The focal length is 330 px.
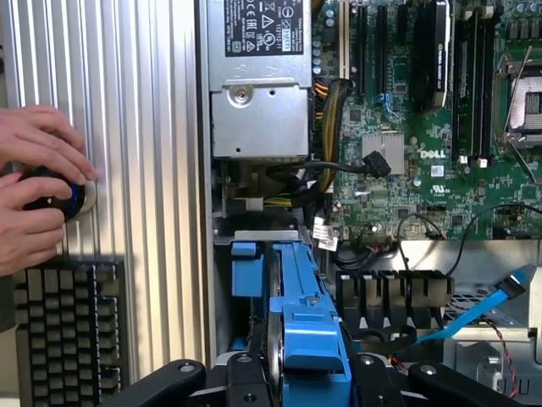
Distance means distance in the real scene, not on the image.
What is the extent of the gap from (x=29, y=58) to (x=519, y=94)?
55.3 centimetres

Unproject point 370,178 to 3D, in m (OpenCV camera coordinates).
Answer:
(0.108, -0.031, 0.359)

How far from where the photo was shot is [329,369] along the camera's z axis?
0.104 meters

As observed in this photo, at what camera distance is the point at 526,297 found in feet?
0.936

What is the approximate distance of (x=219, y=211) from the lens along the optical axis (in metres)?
0.244

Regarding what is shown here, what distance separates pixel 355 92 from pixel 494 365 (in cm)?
27.2

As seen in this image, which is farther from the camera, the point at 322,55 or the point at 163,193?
the point at 163,193

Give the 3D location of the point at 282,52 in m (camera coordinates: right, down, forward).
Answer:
(0.008, -0.099, 0.213)

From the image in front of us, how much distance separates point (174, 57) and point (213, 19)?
0.198m

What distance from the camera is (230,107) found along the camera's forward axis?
0.219m

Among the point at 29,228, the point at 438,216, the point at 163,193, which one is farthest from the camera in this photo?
the point at 163,193

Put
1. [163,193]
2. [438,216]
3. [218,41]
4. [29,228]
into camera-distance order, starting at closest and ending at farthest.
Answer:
1. [218,41]
2. [29,228]
3. [438,216]
4. [163,193]

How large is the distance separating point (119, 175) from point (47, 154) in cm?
8.1

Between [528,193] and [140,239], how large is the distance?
1.451ft

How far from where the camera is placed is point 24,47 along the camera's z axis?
39.3 centimetres

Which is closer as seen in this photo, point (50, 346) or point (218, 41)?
point (218, 41)

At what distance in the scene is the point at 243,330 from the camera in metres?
0.295

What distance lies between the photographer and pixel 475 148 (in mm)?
344

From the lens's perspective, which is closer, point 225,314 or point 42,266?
point 225,314

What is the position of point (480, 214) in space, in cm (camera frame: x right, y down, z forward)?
(22.5, 0.7, 35.4)

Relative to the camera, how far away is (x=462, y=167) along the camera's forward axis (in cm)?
35.6

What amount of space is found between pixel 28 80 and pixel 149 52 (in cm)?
15.2

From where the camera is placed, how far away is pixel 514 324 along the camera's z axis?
0.292 metres
